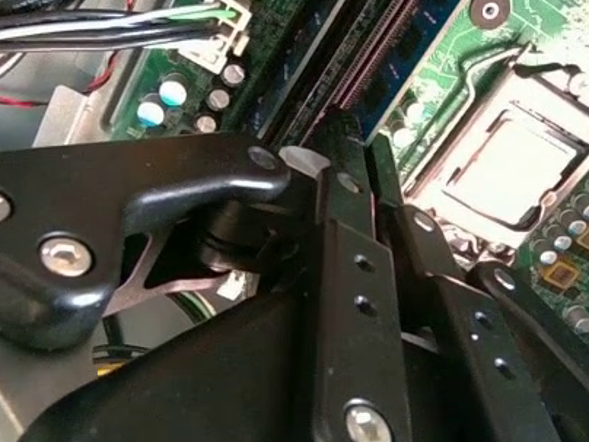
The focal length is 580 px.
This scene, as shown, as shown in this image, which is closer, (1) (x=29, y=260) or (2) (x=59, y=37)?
(1) (x=29, y=260)

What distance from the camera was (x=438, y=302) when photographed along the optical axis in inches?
3.96

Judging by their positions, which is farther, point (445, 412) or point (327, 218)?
point (327, 218)

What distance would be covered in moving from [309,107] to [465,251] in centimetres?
8.0

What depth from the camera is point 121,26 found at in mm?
120

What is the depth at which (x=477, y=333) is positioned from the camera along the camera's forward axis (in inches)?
3.67

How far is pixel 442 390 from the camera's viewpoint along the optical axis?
0.09 meters

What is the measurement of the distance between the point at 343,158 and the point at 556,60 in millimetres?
84

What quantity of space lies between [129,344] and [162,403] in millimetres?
187

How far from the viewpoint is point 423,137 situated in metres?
0.18

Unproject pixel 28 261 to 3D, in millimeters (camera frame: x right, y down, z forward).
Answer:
(-32, 5, 71)

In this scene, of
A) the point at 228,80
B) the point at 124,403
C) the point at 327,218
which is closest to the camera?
the point at 124,403

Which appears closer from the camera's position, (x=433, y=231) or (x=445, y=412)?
(x=445, y=412)

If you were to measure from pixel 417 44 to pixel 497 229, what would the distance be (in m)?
0.08

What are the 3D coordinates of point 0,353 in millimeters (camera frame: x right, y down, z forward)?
(-35, 16, 70)

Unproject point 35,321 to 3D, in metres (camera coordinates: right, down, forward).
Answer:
(-0.031, 0.012, 0.070)

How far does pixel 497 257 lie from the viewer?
0.21 metres

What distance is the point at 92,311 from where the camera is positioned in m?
0.07

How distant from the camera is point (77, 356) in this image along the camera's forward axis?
0.07 m

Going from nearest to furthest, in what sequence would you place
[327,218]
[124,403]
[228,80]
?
[124,403] < [327,218] < [228,80]

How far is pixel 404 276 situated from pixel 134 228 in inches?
2.10

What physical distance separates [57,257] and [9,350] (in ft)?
0.04

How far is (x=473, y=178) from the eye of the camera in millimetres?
189
